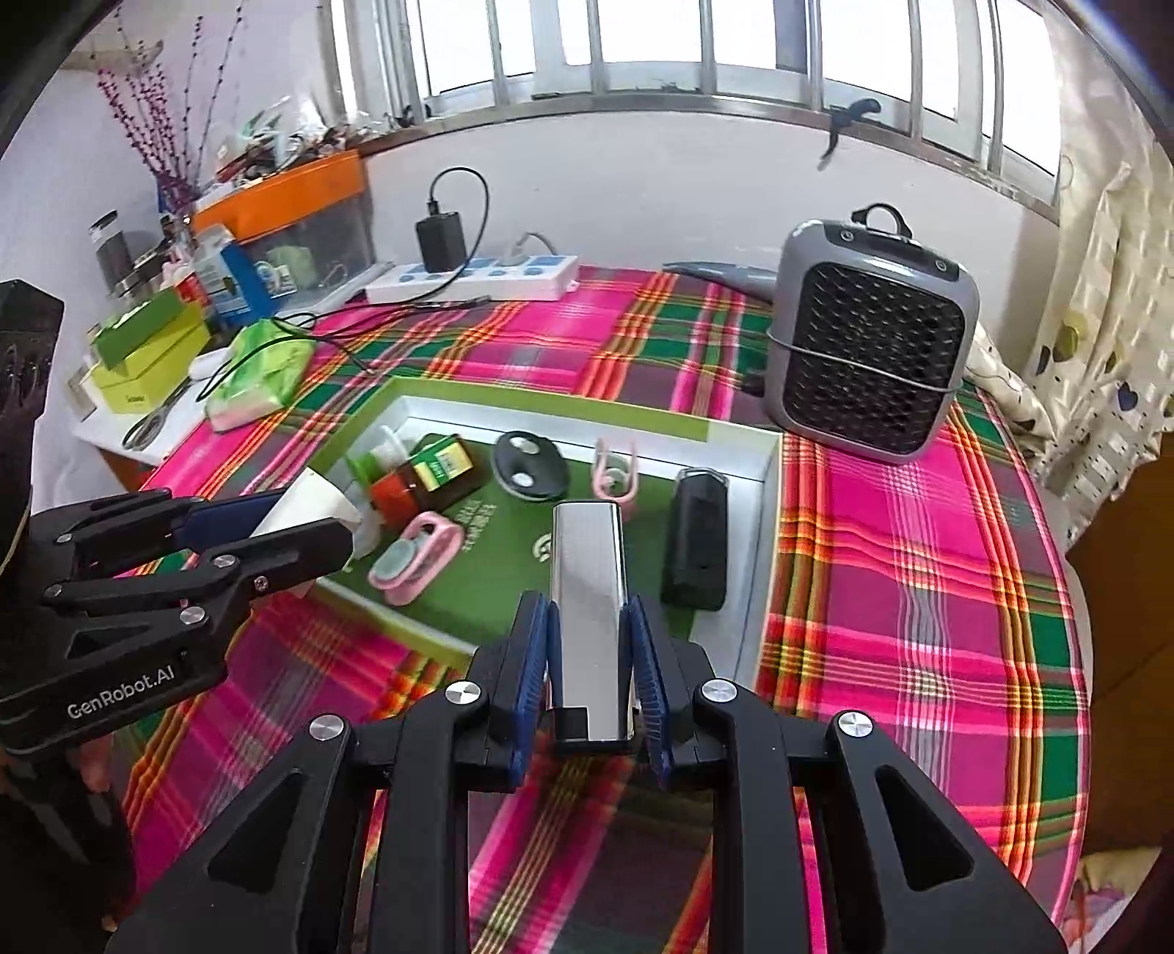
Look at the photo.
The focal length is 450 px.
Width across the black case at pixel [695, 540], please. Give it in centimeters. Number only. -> 2.6
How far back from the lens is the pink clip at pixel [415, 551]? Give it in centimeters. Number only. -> 19.1
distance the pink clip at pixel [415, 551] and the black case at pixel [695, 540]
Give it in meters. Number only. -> 0.122
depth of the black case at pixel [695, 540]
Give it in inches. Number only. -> 7.2
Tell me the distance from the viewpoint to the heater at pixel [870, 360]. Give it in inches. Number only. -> 7.6
